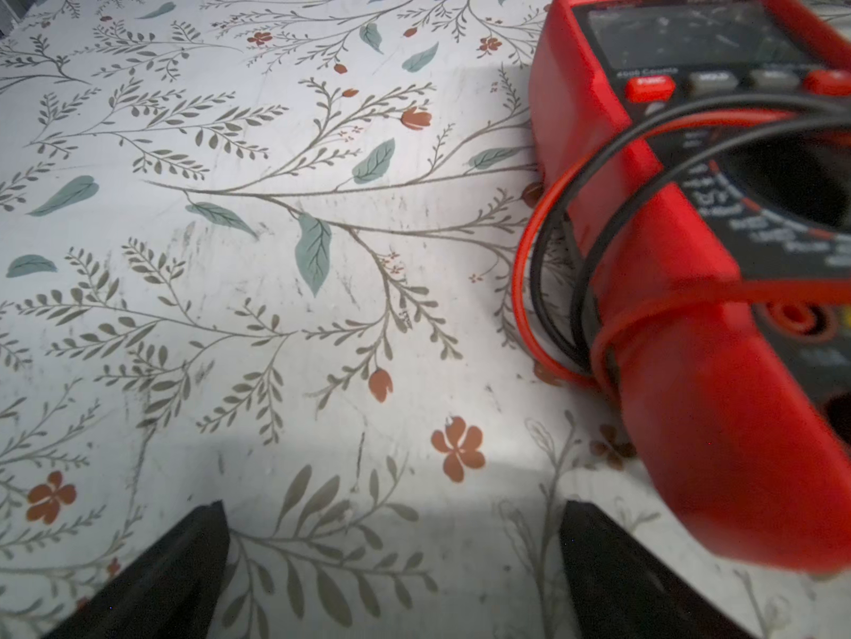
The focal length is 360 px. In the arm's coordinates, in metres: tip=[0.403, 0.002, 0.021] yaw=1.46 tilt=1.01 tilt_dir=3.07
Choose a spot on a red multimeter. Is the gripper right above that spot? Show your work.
Red multimeter: at (759, 391)
Going straight down, the gripper lands at: (391, 523)
Offset right in the picture ≈ 0.064 m
Offset up in the picture ≈ 0.015 m
Picture right, in the arm's axes = (cos(yaw), sin(yaw)) = (cos(1.46), sin(1.46)) = (0.111, 0.994)
Picture up, in the arm's axes = (-sin(yaw), cos(yaw)) = (-0.994, 0.111)
Move = offset right × picture right + offset up × picture up = 0.064 × (0.111, 0.994) + 0.015 × (-0.994, 0.111) = (-0.008, 0.065) m
Target = tip + move = (0.403, 0.002) + (-0.008, 0.065) = (0.395, 0.067) m
Distance to move = √((-0.008)² + 0.065²) = 0.065 m
Lined up (within 0.02 m)? 0.065 ≥ 0.02, so no
